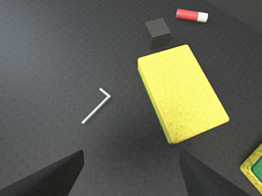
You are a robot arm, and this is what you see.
(1) how much to move the arm left or right and up or down so it lines up with the sponge at (x=180, y=94)
Measure in metres. No need to be exact.
Solution: 0.05 m right, 0.03 m up
(2) The gripper should point straight at the battery. How far must it move in each in-plane direction in metres? No need to be exact.
Solution: 0.08 m right, 0.14 m up
(3) left/right distance from the fingertips to the hex key
Measure in metres. No need to be exact.
Solution: 0.05 m left
(4) Quick check: fingertips to the sponge at (x=180, y=94), along the approach axis, how far in metres? No need to be exact.
Solution: Roughly 0.08 m
(5) What is the fingertip distance to the cube at (x=156, y=33) in metres? No need to be exact.
Solution: Roughly 0.17 m
(6) Forward distance along the tool axis, fingertips to the hex key in metres? No need to be exact.
Solution: Roughly 0.10 m
